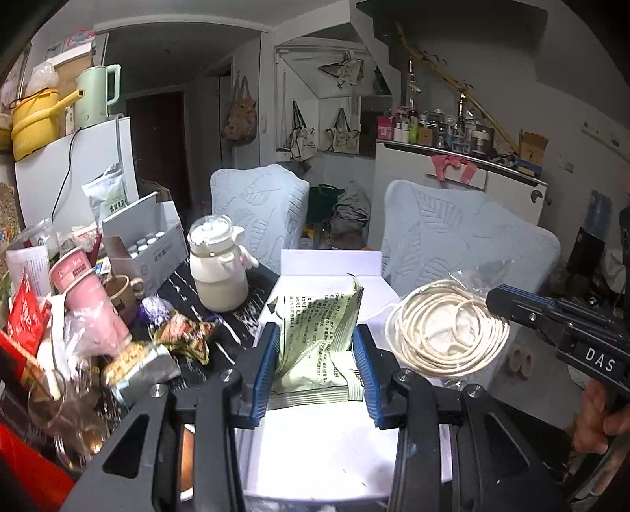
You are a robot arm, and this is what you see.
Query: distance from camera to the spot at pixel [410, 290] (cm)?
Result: 53.6 cm
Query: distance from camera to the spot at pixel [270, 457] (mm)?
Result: 201 mm
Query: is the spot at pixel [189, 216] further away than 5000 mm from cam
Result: no
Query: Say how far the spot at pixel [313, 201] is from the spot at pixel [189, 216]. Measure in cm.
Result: 205.2 cm
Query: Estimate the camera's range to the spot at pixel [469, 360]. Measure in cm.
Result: 12.0 cm
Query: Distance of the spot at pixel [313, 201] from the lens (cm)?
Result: 202.8 cm
